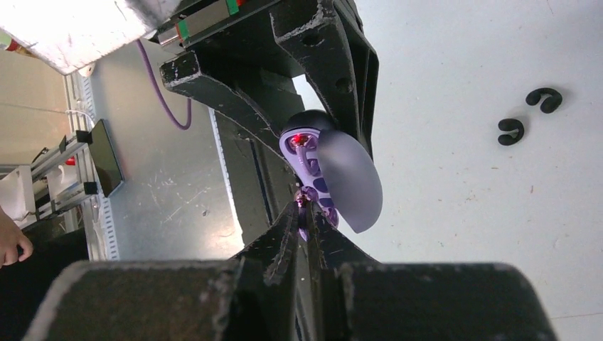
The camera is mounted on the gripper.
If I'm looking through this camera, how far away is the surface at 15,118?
136.8 cm
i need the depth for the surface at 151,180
58.3 cm
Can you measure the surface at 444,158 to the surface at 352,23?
23.9 cm
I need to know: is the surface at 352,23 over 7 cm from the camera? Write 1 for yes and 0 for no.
1
